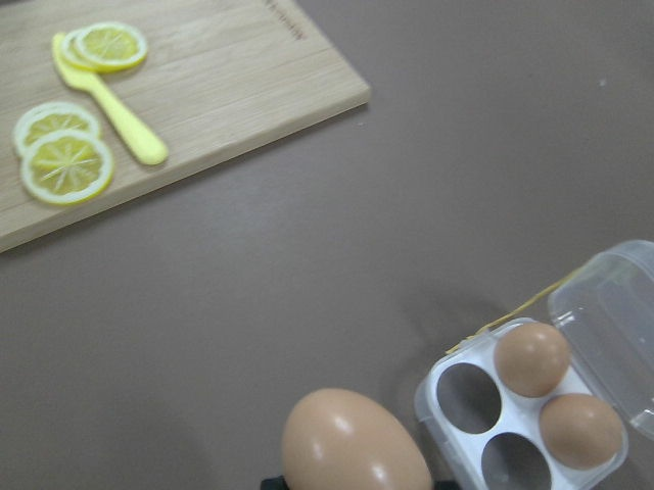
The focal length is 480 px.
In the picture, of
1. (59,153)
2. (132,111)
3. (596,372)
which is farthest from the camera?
(132,111)

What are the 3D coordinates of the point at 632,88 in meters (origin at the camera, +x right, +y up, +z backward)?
(0.341, 0.179, -0.530)

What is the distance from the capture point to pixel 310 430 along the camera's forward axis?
0.154m

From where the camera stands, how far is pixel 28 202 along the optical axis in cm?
33.5

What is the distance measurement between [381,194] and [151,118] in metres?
0.200

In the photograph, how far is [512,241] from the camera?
15.68 inches

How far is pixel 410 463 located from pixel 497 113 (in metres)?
0.414

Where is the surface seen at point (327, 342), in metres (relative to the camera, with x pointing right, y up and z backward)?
(0.000, -0.066, -0.331)

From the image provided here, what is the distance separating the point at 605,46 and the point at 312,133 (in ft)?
1.297

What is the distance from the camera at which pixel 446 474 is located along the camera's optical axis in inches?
11.63

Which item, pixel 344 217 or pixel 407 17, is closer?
pixel 344 217

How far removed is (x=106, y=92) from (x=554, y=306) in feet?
1.238

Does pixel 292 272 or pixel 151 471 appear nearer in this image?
pixel 151 471

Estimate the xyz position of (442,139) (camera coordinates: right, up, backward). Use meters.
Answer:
(0.109, 0.102, -0.448)

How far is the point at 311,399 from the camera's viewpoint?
166mm

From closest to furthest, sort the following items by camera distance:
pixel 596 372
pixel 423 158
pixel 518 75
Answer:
pixel 596 372
pixel 423 158
pixel 518 75

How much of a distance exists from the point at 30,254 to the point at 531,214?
398 mm

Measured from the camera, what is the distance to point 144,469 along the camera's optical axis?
10.88 inches

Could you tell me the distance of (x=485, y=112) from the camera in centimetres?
47.6

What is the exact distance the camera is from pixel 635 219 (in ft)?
1.409

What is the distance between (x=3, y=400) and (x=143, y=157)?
186 millimetres

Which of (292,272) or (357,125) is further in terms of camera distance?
(357,125)

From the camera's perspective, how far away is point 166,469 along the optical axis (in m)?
0.278
